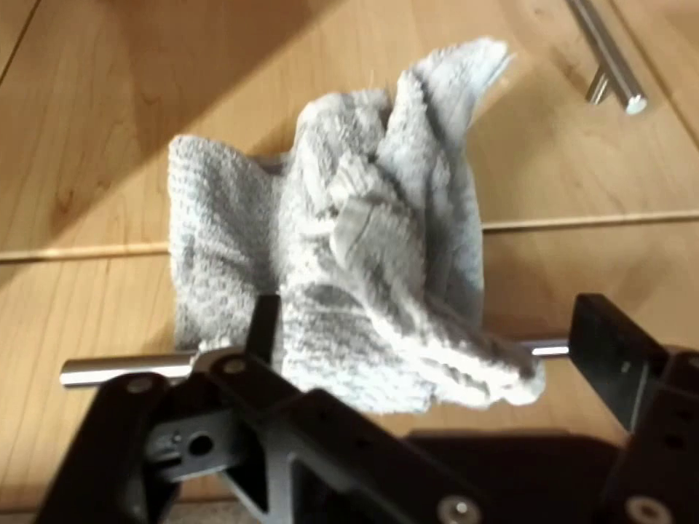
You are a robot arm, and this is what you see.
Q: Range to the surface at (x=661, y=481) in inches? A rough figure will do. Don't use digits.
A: Three inches.
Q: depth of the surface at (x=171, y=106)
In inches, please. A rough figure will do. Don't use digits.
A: Thirteen inches.
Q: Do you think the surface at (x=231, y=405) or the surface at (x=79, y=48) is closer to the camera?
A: The surface at (x=231, y=405).
